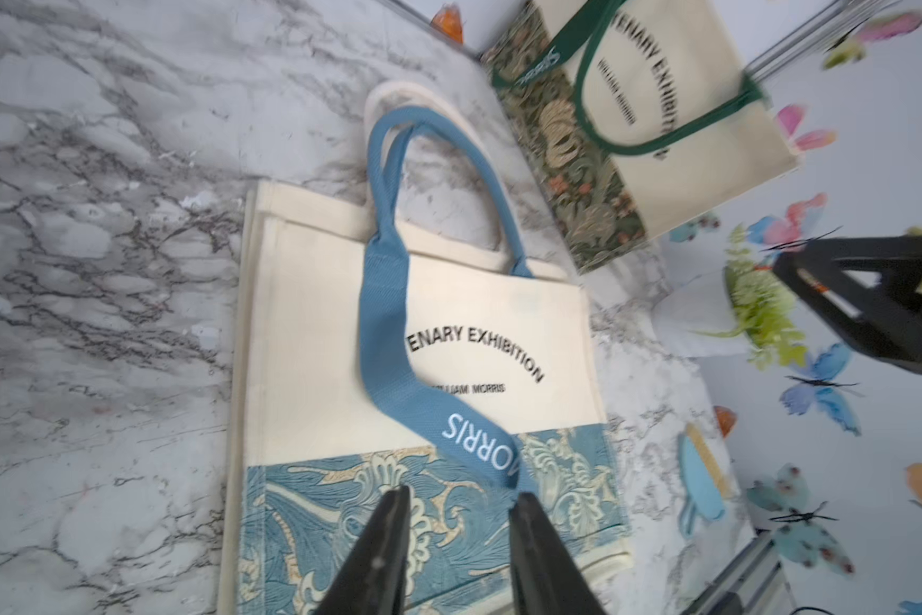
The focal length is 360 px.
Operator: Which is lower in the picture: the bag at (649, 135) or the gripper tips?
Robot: The gripper tips
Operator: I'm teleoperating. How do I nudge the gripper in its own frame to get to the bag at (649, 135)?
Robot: Right: 214 mm / up: 66 mm / forward: 364 mm
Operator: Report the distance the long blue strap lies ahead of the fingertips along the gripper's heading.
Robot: About 146 mm
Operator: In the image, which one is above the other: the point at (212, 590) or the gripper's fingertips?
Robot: The gripper's fingertips
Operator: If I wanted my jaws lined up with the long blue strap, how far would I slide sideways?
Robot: Right: 9 mm
